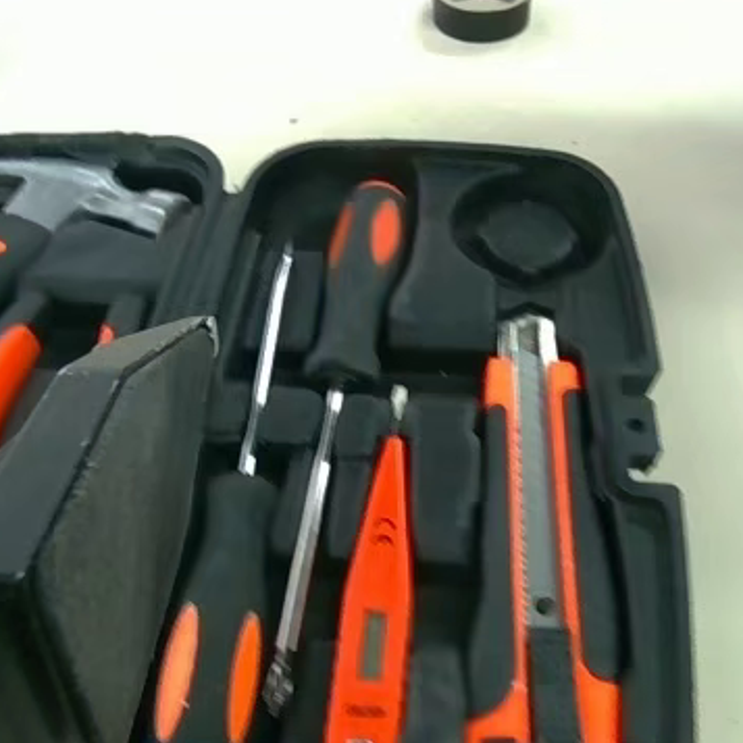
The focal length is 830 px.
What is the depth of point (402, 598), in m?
0.211
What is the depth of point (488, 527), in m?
0.225
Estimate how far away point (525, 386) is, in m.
0.254
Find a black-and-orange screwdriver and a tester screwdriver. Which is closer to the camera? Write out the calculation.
Black-and-orange screwdriver: pixel (365, 727), depth: about 19.2 cm
Tester screwdriver: pixel (365, 250), depth: about 28.3 cm
Comparison: 19.2 < 28.3
Closer to the camera: black-and-orange screwdriver
